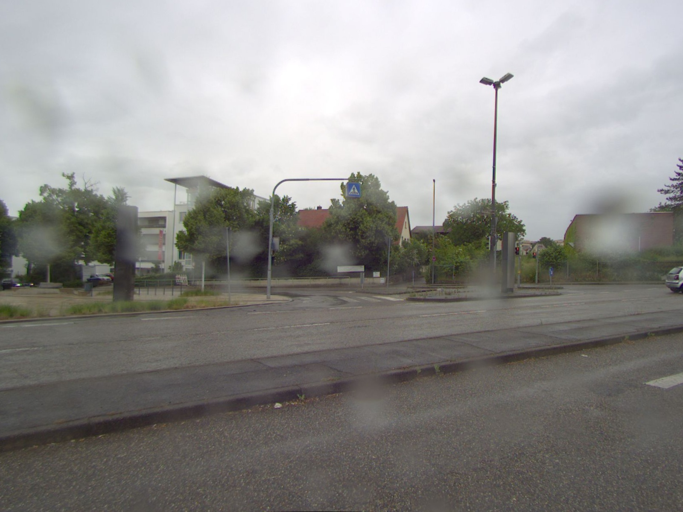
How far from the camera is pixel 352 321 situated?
10201 mm

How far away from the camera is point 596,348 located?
7469 mm

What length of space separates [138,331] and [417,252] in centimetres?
4962

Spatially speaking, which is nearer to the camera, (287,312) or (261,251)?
(287,312)

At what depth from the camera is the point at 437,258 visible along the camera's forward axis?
1818 inches

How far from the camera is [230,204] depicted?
48.6m

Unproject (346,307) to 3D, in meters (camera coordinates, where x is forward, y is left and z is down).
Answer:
(13.36, -0.14, 1.58)

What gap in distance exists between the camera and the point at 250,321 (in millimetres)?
9903

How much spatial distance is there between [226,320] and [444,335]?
17.2 feet

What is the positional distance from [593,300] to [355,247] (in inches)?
1094

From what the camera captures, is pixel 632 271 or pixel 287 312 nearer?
pixel 287 312

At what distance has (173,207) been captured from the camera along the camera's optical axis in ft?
223

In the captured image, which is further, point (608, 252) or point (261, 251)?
point (261, 251)

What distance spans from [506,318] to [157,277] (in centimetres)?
4964

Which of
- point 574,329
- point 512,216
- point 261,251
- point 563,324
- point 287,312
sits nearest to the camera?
point 574,329

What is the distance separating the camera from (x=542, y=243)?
41.4 metres

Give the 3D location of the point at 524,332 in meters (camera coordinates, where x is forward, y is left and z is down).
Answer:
(7.96, -3.39, 1.36)

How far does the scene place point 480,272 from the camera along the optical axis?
42.5 m

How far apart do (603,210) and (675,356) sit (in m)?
76.9

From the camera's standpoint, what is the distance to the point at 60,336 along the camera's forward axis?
7.68 m

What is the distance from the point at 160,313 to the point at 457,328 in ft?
26.3

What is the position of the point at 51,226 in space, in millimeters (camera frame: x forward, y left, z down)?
(34181, 24300, -2398)

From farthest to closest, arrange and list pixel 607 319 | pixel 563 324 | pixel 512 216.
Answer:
1. pixel 512 216
2. pixel 607 319
3. pixel 563 324
